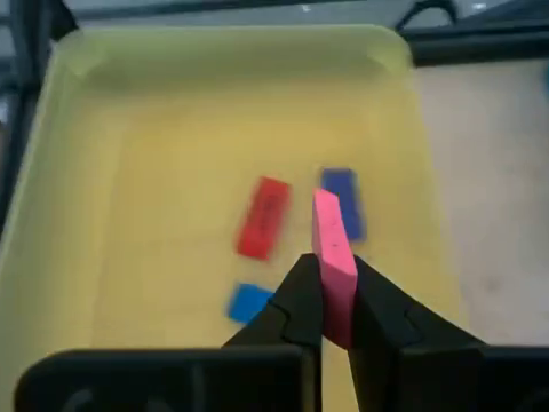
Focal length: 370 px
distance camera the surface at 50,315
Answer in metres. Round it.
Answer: 0.21 metres
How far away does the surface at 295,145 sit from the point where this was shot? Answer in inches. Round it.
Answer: 10 inches
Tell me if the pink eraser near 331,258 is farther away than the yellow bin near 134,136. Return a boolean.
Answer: false
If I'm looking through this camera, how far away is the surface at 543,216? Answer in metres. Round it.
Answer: 0.23 metres
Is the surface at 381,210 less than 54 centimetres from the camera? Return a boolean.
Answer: true
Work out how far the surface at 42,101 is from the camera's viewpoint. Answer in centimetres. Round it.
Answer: 22 centimetres
